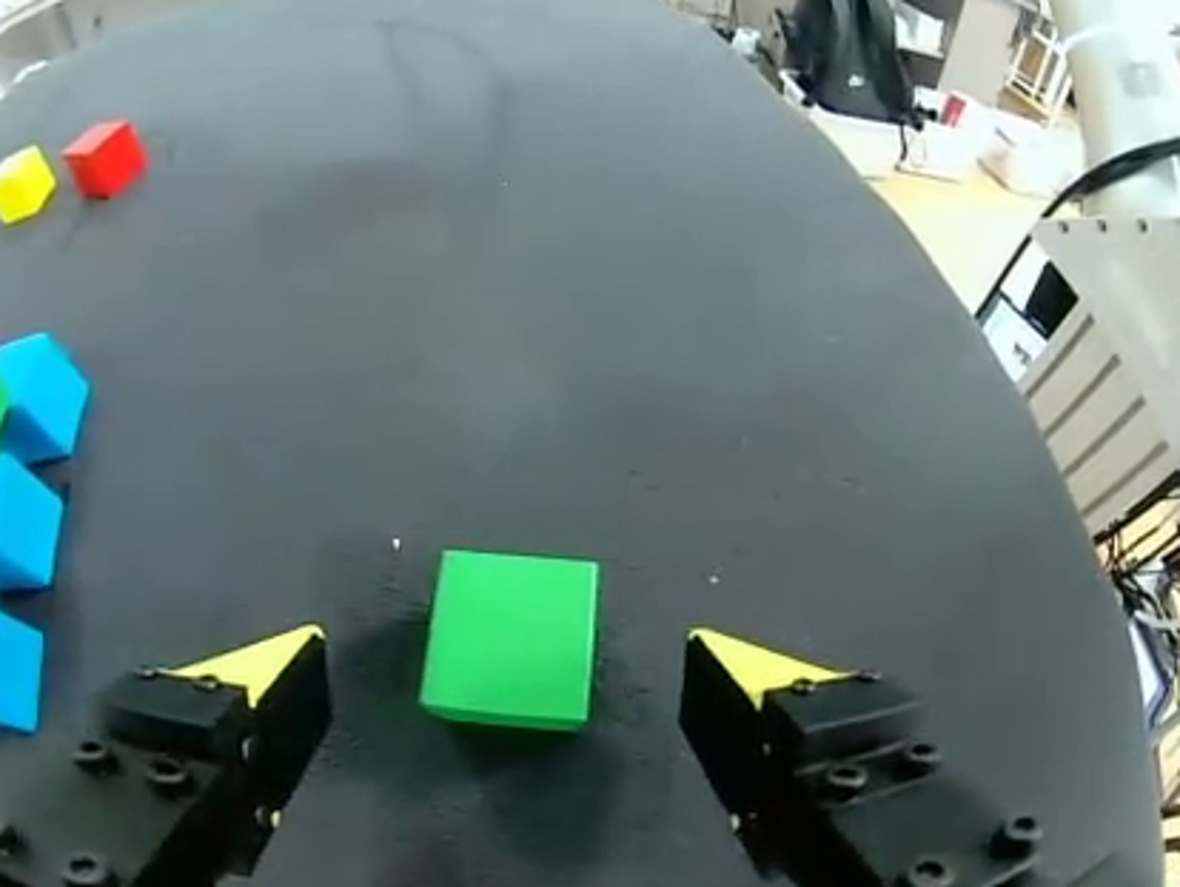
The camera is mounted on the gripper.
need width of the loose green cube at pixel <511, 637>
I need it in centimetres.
approx. 3.0 cm
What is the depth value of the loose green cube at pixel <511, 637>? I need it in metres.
approx. 0.102 m
